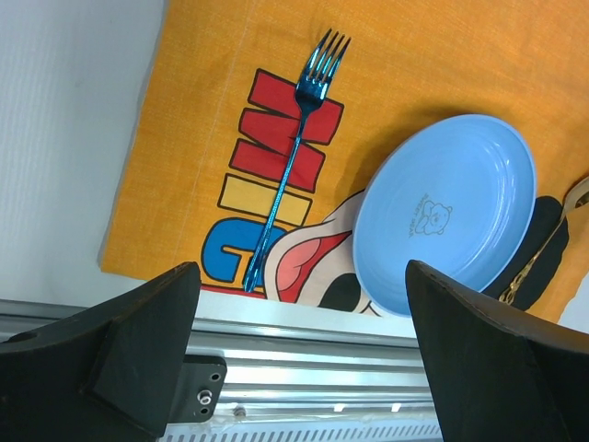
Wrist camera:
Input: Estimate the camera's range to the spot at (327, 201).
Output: About 305 mm
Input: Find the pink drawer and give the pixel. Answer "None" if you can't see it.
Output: None
